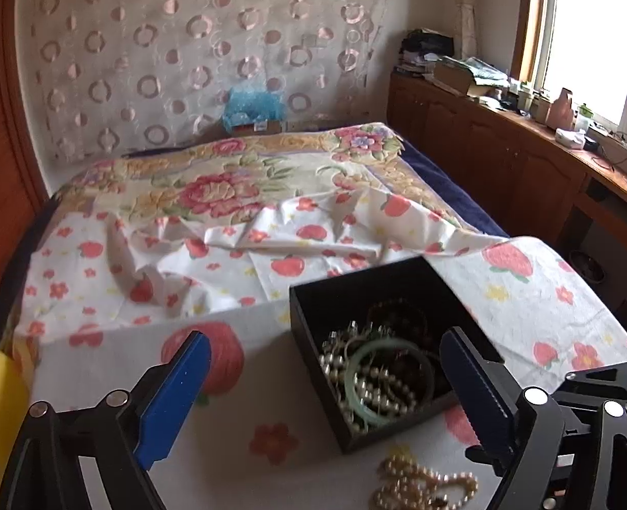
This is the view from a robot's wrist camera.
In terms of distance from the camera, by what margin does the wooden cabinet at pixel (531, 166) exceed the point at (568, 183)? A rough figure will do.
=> About 16 cm
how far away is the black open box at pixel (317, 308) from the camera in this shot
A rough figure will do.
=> About 26 cm
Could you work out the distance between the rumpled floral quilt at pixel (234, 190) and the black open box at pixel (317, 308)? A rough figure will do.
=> About 82 cm
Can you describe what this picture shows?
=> A gripper reaches over a bed with floral and strawberry-print covers, where beaded jewellery lies in and beside a dark box, with wooden cabinets and a window at the right.
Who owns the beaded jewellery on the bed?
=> I can't tell from the photo who owns it.
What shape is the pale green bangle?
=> The pale green bangle is round, like a ring.
